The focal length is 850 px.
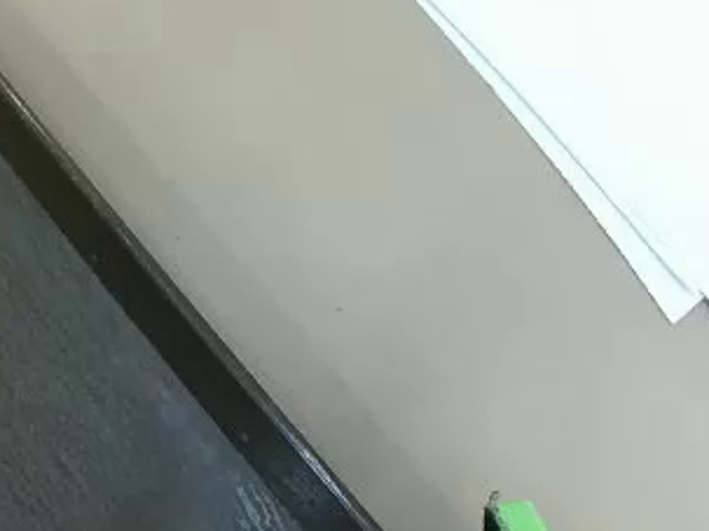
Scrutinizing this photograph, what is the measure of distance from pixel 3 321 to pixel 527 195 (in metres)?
0.167

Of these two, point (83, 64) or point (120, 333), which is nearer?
point (120, 333)

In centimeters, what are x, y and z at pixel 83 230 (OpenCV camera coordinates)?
(-8.1, -1.1, 24.3)

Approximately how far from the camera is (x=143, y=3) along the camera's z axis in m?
0.267

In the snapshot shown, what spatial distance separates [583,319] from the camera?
0.250 m

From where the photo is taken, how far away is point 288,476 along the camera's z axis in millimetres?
229

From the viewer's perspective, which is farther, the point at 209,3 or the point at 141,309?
the point at 209,3

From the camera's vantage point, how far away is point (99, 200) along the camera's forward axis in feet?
0.785

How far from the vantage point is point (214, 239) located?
255mm

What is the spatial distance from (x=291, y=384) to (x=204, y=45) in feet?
0.367

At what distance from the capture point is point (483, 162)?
258 mm

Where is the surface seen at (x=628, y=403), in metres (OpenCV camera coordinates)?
(0.084, 0.041, 0.246)

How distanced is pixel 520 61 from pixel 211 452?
6.06 inches

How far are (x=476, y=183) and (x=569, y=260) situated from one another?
0.121 ft

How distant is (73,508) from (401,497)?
98 mm

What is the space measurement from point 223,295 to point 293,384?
0.034 meters

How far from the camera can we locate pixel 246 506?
23.5 cm

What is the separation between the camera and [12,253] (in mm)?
248

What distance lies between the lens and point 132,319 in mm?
244

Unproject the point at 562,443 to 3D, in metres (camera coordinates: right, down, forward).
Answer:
(0.064, 0.052, 0.245)
